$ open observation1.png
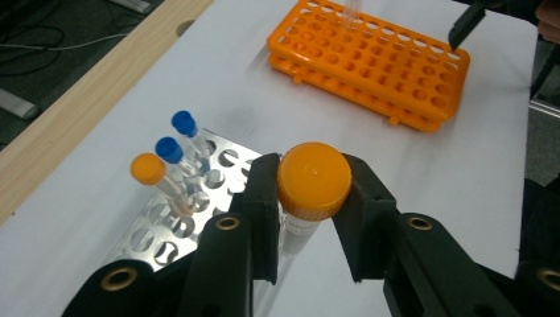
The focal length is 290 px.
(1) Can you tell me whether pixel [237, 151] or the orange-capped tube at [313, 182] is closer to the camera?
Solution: the orange-capped tube at [313, 182]
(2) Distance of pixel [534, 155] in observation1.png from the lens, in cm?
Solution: 112.3 centimeters
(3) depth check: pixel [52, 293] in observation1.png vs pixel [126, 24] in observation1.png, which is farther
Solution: pixel [126, 24] in observation1.png
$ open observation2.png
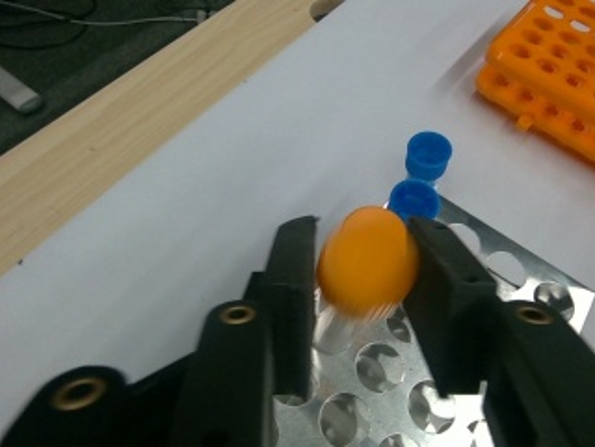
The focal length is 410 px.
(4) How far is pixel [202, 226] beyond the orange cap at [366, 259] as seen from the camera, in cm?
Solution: 17.5 centimeters
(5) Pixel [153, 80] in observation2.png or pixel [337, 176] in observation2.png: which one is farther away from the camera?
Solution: pixel [153, 80] in observation2.png
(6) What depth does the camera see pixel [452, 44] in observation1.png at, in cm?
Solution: 28.2 centimeters
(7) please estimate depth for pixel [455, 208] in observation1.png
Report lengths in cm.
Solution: 32.2 centimeters
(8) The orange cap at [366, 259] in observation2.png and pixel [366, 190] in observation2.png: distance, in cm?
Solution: 19.7 centimeters
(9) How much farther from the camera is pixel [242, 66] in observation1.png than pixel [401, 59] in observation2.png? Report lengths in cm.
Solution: 6.2 centimeters
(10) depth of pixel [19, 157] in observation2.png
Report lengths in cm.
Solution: 31.1 centimeters
